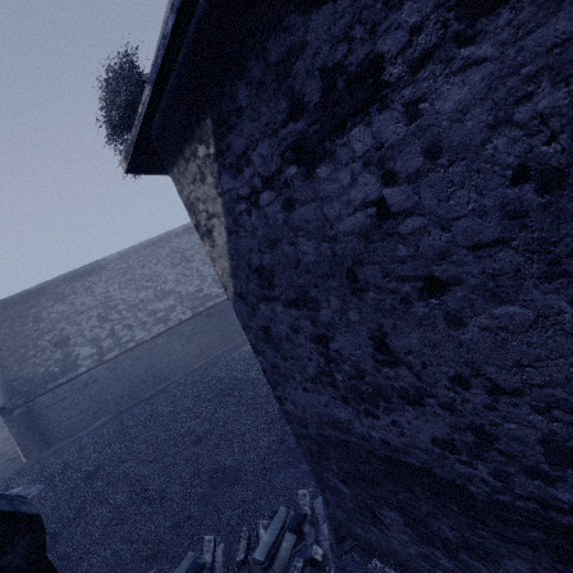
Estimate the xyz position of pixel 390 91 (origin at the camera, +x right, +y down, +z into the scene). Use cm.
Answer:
(63, -120, 268)

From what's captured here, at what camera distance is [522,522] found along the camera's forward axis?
137 inches

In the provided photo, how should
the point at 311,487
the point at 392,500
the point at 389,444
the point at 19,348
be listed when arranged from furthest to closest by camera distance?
the point at 19,348
the point at 311,487
the point at 392,500
the point at 389,444

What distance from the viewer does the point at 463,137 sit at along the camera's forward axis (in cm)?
246

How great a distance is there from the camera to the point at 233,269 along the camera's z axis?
5.81 m

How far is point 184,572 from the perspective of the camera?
23.1 ft

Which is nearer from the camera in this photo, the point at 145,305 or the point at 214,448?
the point at 214,448

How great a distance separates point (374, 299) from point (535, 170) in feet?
5.38

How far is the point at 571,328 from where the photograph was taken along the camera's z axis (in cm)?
249

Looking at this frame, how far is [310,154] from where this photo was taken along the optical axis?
11.5 ft

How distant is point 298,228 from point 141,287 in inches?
981

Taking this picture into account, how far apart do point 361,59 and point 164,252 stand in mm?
28808

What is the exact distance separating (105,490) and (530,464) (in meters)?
12.2

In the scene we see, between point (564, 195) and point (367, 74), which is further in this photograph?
point (367, 74)

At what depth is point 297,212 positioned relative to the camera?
13.1 feet

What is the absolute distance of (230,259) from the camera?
18.8 feet

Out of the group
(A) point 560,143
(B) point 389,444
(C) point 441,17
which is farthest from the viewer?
(B) point 389,444

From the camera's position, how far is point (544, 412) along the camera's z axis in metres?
2.86

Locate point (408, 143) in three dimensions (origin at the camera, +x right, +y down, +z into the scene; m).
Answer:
(0.75, -0.90, 2.74)

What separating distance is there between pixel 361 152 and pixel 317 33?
848 mm

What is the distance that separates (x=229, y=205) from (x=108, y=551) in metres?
8.50

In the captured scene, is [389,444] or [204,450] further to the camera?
[204,450]

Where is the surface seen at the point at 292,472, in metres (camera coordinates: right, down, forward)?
(0.10, 4.37, 9.49)
